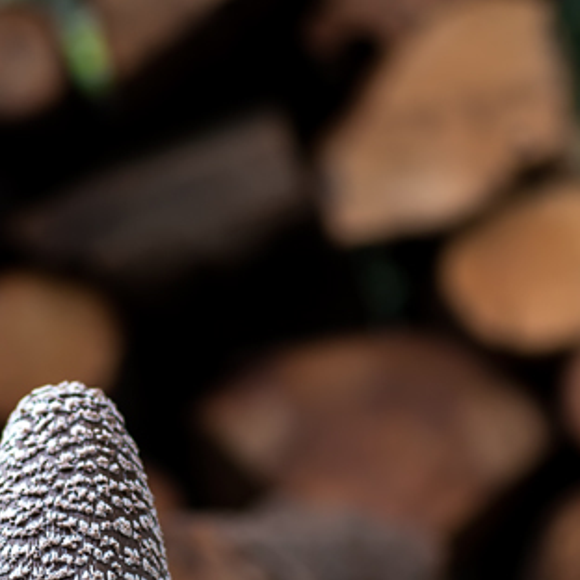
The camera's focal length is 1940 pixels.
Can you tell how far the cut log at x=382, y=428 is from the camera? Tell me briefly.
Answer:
The cut log at x=382, y=428 has a depth from the camera of 111.7 cm.
